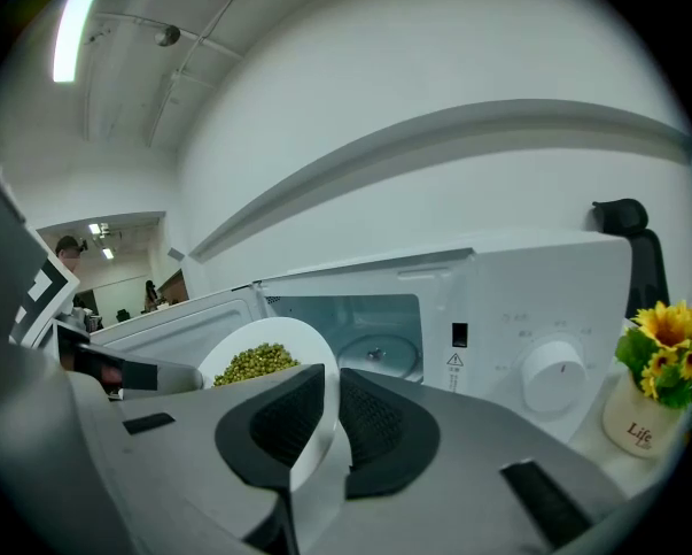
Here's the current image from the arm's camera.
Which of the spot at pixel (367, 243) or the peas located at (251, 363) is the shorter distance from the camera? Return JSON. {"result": "peas located at (251, 363)"}
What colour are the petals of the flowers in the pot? The petals are yellow.
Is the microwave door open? Yes, the microwave door is open.
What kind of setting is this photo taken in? An indoor room with white walls
